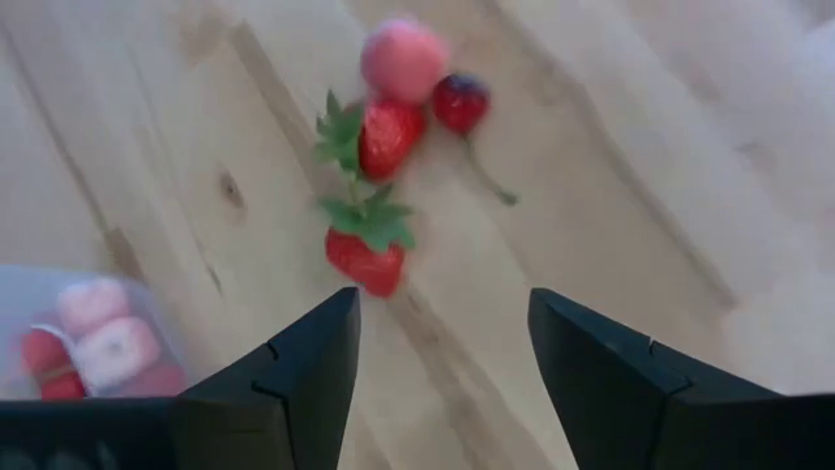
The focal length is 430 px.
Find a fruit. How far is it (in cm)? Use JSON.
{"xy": [405, 59], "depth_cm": 16.0}
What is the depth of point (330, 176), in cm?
18.8
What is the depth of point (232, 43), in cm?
20.4
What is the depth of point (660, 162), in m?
0.160
